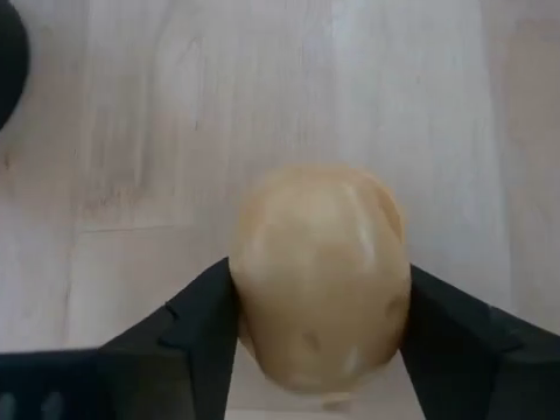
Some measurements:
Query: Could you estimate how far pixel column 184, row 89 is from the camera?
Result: around 5.3 inches
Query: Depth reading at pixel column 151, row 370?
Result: around 1.8 inches
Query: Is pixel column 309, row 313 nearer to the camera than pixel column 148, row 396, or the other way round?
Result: pixel column 148, row 396
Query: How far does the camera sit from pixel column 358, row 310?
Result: around 3.0 inches
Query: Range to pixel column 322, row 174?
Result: around 3.3 inches
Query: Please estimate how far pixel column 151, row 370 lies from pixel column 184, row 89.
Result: around 4.3 inches
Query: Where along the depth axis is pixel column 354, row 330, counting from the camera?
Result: around 3.0 inches
